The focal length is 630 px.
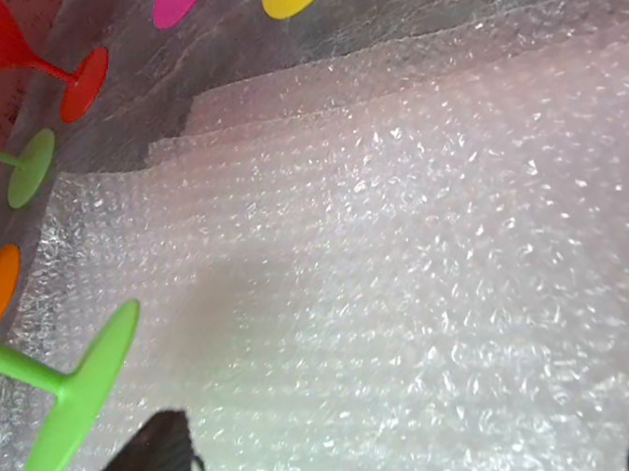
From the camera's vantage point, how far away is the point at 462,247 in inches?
9.51

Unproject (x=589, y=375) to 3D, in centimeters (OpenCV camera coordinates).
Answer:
(8.6, 3.9, 19.6)

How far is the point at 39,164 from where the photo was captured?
2.086ft

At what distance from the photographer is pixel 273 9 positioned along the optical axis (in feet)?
1.429

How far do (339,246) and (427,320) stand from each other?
63 mm

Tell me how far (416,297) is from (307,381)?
62 mm

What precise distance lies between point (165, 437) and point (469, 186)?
0.575ft

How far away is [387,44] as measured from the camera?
12.56 inches

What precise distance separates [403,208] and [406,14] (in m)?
0.127

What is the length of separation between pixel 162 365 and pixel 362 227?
0.137m

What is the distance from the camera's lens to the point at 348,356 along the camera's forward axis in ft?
0.890

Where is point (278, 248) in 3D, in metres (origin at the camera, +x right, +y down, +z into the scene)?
(-0.016, 0.004, 0.325)

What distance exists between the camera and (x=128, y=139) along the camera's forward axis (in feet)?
1.736

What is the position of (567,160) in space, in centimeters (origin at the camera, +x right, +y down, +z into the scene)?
(9.1, -2.5, 21.5)

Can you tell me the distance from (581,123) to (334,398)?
5.55 inches

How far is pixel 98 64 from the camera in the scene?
61.4 cm

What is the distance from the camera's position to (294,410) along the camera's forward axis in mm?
285

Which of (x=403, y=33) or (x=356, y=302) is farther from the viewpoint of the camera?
(x=403, y=33)

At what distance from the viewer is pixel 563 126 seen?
0.218 m
